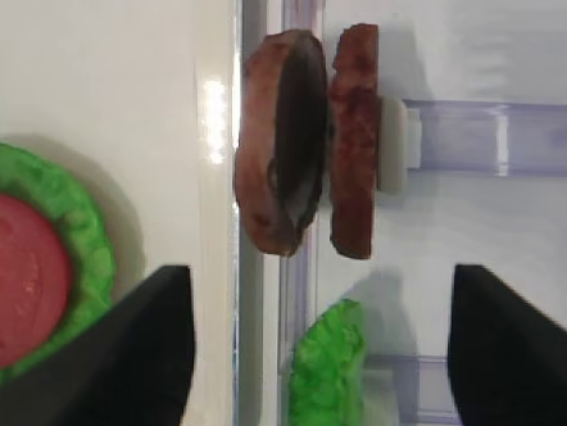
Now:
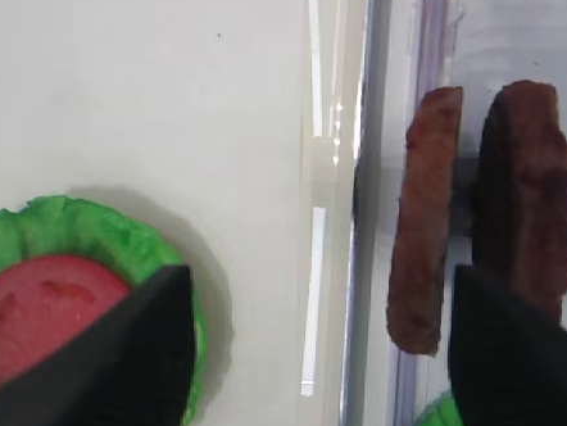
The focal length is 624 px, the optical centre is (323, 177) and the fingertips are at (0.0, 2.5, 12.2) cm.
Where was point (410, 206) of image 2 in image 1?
[246, 123]
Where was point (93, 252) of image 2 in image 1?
[11, 188]
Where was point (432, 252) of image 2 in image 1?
[263, 158]
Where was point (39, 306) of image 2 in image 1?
out of view
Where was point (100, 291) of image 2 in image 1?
[18, 223]
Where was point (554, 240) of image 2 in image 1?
[357, 144]
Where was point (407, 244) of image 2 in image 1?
[244, 153]
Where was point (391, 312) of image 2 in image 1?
[241, 214]
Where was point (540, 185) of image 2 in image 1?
[346, 101]
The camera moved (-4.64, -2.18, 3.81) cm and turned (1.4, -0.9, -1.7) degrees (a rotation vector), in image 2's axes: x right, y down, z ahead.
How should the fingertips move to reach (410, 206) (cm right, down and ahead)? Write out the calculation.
In image 1: (246, 123)
Lens distortion: small
Corrected for the turn = (246, 123) rotated by (-1.4, 0.9, 1.7) degrees = (257, 136)
Disparity in x = 257 - 410 = -153 px
Pixels from centre = 257 - 323 = -66 px
Depth = (focal length * move right - pixels from centre * move ahead) / disparity = (624 * (-4.64) - (-66) * 3.81) / (-153) = (-2895.36 - (-251.46)) / (-153) = -2643.9 / (-153) = 17.3 cm
Right of the camera = (x - centre x) * depth / focal length = (410 - 323) * 17.3 / 624 = 2.4 cm
Down from the camera = (y - centre y) * depth / focal length = (206 - 177) * 17.3 / 624 = 0.8 cm
Offset = (right, down, depth) - fingertips = (2.4, 0.8, 17.3) - (0.0, 2.5, 12.2) = (2.4, -1.7, 5.1) cm
Between the fingers? no
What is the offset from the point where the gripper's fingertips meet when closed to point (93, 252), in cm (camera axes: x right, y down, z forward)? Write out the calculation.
In image 1: (11, 188)
Lens distortion: small
Corrected for the turn = (11, 188) rotated by (-1.4, 0.9, 1.7) degrees = (23, 194)
Disparity in x = 23 - 93 = -70 px
Pixels from centre = 23 - 323 = -300 px
Depth = (focal length * move right - pixels from centre * move ahead) / disparity = (624 * (-4.64) - (-300) * 3.81) / (-70) = (-2895.36 - (-1143)) / (-70) = -1752.36 / (-70) = 25.0 cm
Right of the camera = (x - centre x) * depth / focal length = (93 - 323) * 25.0 / 624 = -9.2 cm
Down from the camera = (y - centre y) * depth / focal length = (252 - 177) * 25.0 / 624 = 3.0 cm
Offset = (right, down, depth) - fingertips = (-9.2, 3.0, 25.0) - (0.0, 2.5, 12.2) = (-9.2, 0.5, 12.8) cm
Between the fingers? no
